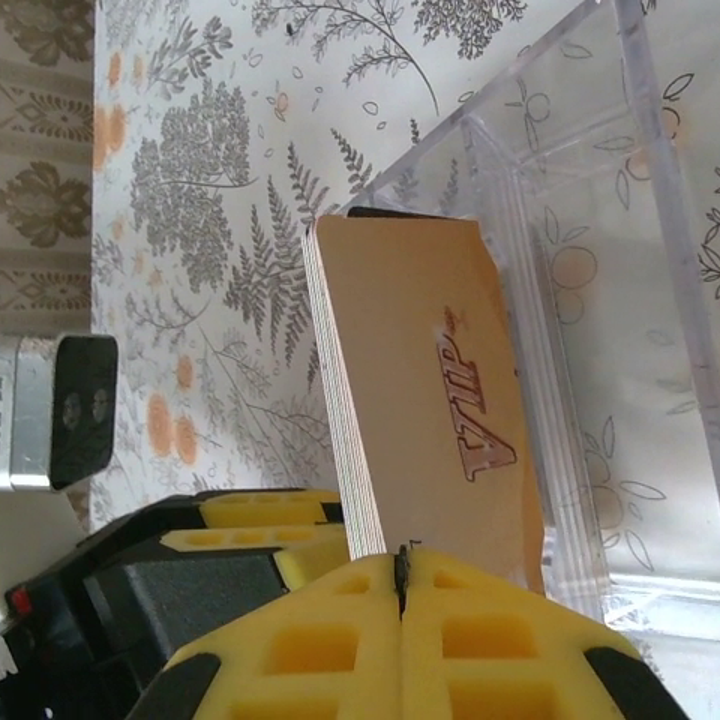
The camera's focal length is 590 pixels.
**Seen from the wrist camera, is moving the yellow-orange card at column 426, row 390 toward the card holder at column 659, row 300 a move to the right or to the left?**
Right

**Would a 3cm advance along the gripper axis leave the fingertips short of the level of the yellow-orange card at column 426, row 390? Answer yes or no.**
Yes

